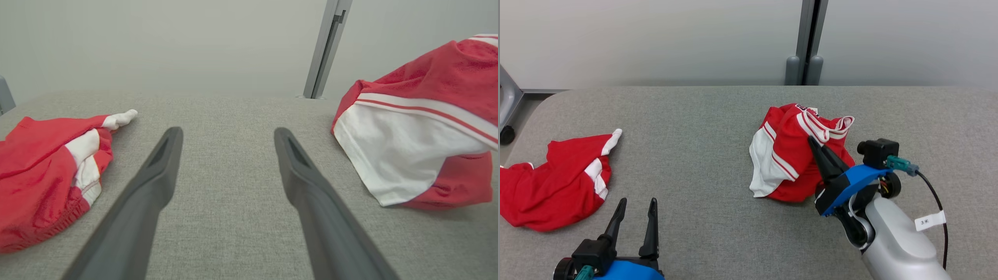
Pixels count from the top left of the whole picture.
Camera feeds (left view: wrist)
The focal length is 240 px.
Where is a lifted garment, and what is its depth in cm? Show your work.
Position in the image: (427, 119)
Edge pixels: (440, 46), (440, 208)
Apparent size = 208 - 46 = 162 px
Actual size ≈ 15.7 cm
Depth = focal length * actual size / apparent size = 240 * 15.7 / 162 = 23.3 cm
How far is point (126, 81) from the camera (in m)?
0.74
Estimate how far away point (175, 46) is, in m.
0.68
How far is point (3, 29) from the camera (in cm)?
64.8
